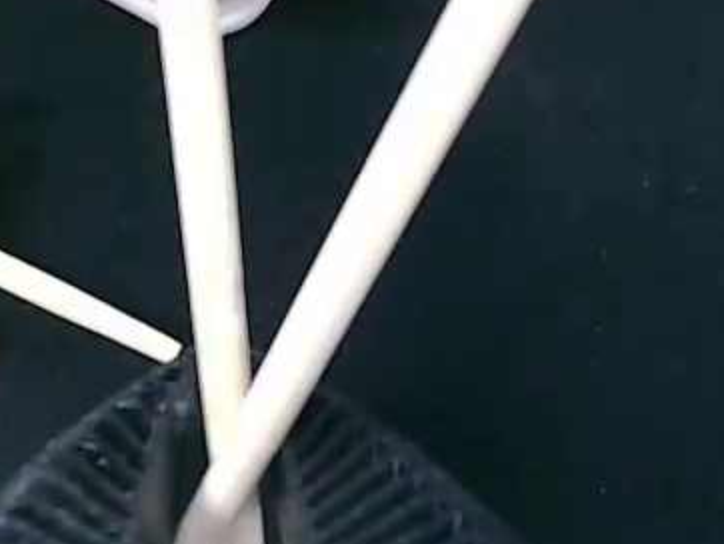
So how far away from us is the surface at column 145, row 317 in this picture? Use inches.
about 6.8in
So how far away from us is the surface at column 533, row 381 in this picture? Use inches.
about 7.6in
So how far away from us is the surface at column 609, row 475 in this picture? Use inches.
about 7.5in
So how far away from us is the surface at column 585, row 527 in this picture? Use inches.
about 7.4in
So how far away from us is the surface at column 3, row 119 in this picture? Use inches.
about 6.9in
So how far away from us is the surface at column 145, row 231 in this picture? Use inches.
about 7.0in
